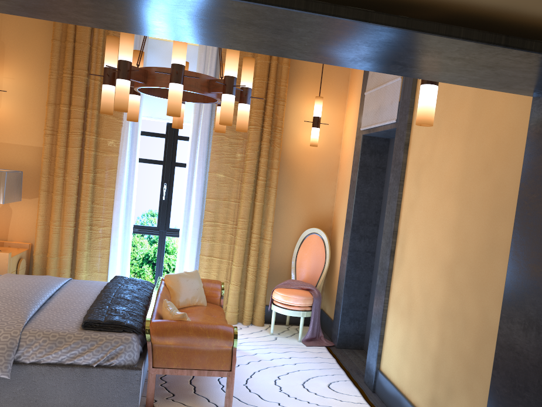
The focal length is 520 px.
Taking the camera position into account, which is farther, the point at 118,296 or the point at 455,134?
the point at 118,296

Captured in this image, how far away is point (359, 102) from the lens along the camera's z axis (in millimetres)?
5459

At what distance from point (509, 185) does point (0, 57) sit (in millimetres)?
4951

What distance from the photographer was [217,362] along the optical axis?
352 cm

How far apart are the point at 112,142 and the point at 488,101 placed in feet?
12.3

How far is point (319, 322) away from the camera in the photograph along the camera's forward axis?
213 inches

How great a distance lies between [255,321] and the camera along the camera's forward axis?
5.69 metres

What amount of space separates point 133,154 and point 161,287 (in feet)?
5.46

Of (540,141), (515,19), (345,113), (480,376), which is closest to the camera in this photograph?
(515,19)

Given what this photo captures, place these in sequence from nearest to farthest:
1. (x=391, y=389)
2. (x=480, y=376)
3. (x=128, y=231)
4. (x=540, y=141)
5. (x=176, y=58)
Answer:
(x=540, y=141) < (x=480, y=376) < (x=176, y=58) < (x=391, y=389) < (x=128, y=231)

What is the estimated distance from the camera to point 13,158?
17.7 ft

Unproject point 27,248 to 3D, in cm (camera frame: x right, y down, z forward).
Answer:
(-251, 47, 538)

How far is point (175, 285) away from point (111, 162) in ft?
5.25

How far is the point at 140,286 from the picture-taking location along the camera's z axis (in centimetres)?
445

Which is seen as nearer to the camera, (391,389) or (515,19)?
(515,19)

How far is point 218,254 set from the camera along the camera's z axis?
565cm

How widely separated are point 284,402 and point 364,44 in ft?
9.30

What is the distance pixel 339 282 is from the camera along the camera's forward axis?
5.34 m

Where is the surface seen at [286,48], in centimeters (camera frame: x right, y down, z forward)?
(6, -57, 194)

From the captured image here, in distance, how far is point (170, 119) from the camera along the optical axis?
19.2ft

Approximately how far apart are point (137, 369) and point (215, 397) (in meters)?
0.73

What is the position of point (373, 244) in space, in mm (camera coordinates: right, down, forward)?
(1034, 417, 5206)
